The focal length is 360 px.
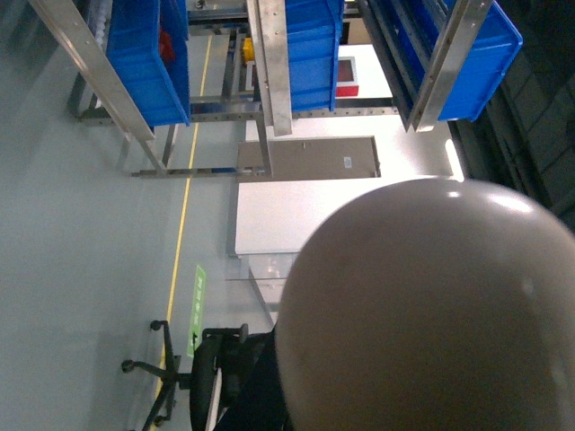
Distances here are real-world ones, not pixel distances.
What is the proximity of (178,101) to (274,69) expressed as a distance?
0.393m

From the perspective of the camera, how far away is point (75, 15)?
89.8cm

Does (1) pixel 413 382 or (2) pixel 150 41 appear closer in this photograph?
(1) pixel 413 382

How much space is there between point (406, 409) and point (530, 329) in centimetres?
2.9

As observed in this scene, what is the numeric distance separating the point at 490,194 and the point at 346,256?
0.037m

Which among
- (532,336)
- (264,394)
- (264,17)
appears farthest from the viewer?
(264,17)

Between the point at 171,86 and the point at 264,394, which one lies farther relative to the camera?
the point at 171,86

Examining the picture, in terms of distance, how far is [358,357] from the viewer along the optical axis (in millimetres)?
77

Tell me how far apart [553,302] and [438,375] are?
2.7 centimetres

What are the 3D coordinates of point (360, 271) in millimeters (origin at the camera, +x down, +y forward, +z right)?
(11, 82, 15)

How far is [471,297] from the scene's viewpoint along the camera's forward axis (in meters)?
0.073

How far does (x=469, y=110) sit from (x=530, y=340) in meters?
1.195

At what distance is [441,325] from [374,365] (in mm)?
16

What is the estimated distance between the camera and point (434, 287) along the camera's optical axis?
0.075m

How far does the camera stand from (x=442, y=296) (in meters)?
0.074

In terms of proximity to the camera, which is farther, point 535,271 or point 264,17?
point 264,17

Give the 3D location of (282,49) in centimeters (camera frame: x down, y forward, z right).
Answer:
(-48.3, 99.7, -3.2)

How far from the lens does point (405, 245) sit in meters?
0.081

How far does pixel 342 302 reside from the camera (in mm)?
82

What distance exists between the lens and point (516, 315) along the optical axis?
0.232ft

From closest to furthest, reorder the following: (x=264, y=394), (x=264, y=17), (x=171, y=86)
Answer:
(x=264, y=394)
(x=264, y=17)
(x=171, y=86)

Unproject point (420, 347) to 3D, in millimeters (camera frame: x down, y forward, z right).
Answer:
(25, 73, 26)

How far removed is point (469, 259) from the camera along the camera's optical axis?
7.6 centimetres
